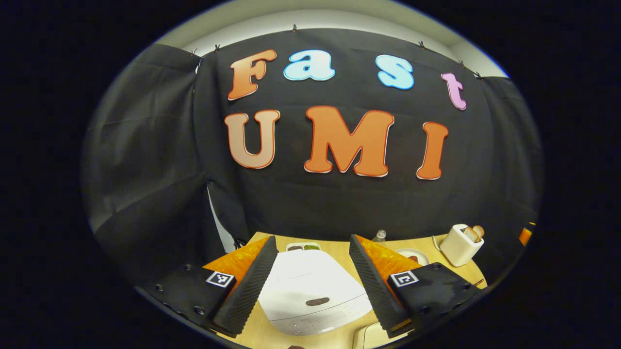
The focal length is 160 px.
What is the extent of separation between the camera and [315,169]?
0.663m

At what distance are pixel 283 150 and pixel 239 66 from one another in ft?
2.012

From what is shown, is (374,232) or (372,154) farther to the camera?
(374,232)

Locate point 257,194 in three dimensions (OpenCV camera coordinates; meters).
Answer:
(-0.288, 0.116, 0.793)

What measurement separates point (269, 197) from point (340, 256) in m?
0.482

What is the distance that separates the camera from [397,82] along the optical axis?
485 millimetres

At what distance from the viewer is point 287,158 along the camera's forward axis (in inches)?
26.73

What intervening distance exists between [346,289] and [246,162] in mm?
744

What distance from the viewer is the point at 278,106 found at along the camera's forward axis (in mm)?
609

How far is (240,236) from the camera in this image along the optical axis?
0.989 metres

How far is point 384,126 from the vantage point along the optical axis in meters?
0.555

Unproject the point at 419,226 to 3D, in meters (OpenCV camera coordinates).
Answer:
(0.593, 0.313, 0.654)

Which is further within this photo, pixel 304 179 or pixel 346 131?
pixel 304 179

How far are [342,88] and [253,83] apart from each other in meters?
0.429

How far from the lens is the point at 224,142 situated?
0.777 meters

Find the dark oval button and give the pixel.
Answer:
[318, 301]

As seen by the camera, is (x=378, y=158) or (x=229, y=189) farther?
(x=229, y=189)

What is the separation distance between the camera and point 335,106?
56.9 centimetres
